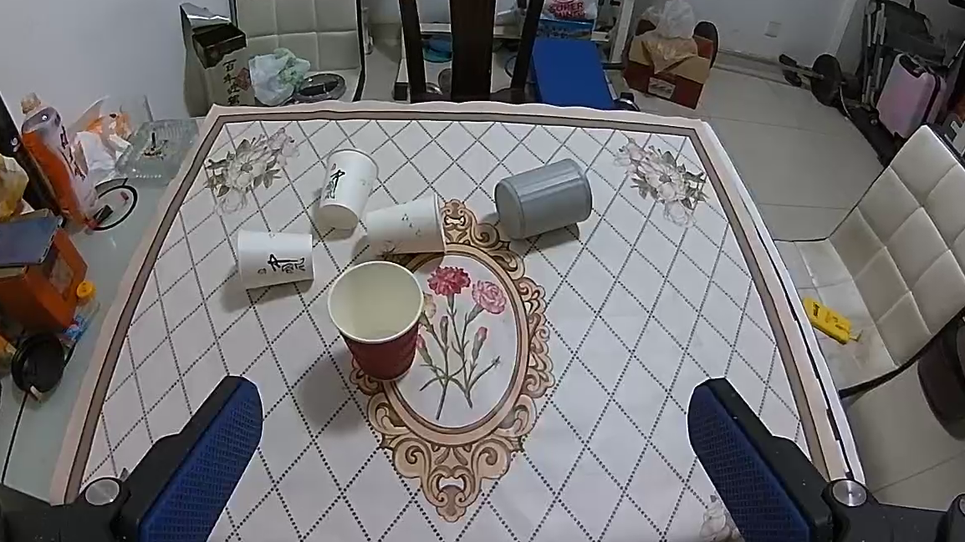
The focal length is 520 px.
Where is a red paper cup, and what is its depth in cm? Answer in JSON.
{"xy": [380, 319], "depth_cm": 46.4}
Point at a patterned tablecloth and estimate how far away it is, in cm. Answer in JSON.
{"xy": [604, 336], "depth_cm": 57.5}
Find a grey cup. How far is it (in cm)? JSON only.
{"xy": [545, 198], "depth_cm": 62.4}
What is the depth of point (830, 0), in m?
2.324
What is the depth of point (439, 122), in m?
0.837
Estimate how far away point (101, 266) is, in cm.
60.3
